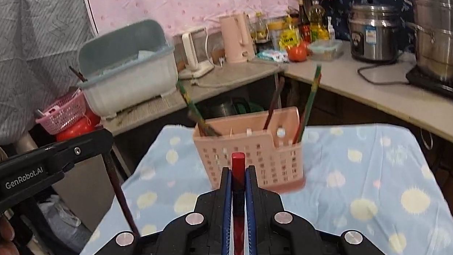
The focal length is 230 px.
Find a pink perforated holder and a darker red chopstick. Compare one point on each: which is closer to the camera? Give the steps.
Pink perforated holder: pixel (277, 159), depth ≈ 38.1 cm
Darker red chopstick: pixel (238, 169), depth ≈ 11.3 cm
Compare the depths: 11.3 < 38.1
Closer: darker red chopstick
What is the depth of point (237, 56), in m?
1.078
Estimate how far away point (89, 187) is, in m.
0.748
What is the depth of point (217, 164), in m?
0.401
